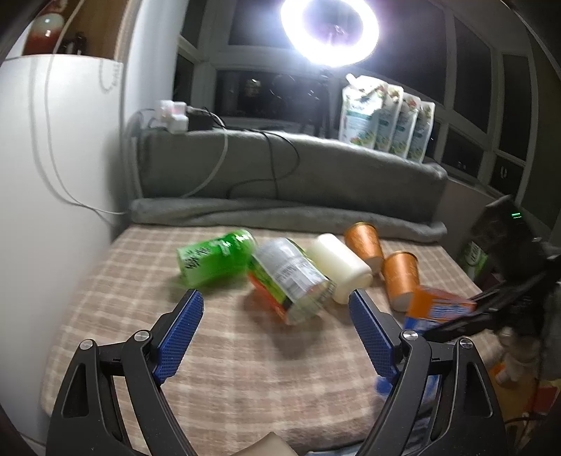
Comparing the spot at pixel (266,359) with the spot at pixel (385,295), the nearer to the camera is the spot at pixel (266,359).
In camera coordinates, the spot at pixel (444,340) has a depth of 12 cm.
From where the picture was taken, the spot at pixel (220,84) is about 96 cm away.
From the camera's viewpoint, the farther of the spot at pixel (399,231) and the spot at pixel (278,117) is the spot at pixel (278,117).
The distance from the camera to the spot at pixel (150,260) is 33 cm.
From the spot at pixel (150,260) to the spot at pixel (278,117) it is 107 cm.
